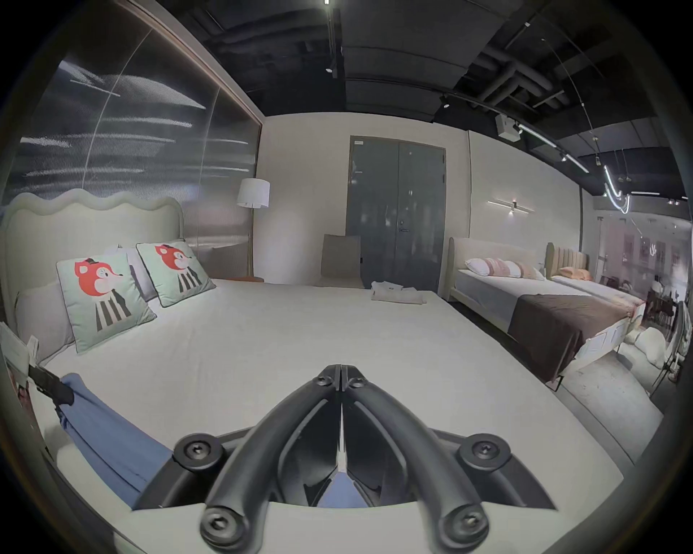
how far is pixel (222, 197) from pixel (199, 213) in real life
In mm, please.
462mm
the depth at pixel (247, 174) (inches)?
96.2in
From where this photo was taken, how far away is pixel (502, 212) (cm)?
264.3cm
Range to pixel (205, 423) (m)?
0.267m
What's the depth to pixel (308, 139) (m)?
2.526m
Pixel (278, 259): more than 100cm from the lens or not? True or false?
true
